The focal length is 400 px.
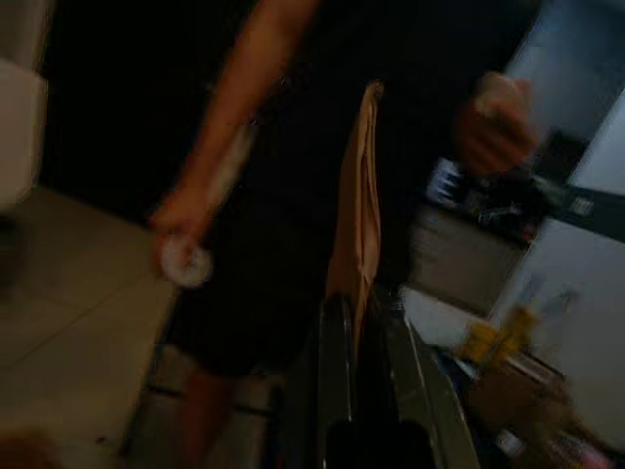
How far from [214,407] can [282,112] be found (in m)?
0.61

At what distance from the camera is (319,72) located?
551 millimetres

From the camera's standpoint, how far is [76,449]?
0.92 m

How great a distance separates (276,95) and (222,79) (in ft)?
0.27

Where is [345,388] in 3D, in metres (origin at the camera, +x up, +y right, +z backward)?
(-0.027, 0.004, -0.069)

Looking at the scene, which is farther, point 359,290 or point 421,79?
point 421,79

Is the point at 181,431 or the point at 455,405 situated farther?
the point at 181,431

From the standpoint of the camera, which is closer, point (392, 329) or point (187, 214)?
point (392, 329)

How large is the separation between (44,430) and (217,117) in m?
0.91

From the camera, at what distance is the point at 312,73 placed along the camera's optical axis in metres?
0.55

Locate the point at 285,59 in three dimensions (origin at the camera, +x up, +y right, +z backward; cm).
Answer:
(25.5, -5.0, -56.9)

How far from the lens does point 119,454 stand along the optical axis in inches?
36.66

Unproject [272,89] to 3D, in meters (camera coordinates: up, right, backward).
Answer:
(0.213, -0.069, -0.574)

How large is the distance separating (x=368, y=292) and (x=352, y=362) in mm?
20

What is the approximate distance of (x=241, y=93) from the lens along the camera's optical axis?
0.56 metres

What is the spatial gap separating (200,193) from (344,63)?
10.65 inches

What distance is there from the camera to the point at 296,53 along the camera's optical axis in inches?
22.45

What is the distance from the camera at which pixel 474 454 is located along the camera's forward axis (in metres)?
0.07

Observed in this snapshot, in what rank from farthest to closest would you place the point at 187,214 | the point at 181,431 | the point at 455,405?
1. the point at 181,431
2. the point at 187,214
3. the point at 455,405

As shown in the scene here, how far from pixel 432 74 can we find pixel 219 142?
0.32 meters

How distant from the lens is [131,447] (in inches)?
34.06

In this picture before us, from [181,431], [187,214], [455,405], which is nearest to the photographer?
[455,405]

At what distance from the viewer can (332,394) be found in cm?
6.8
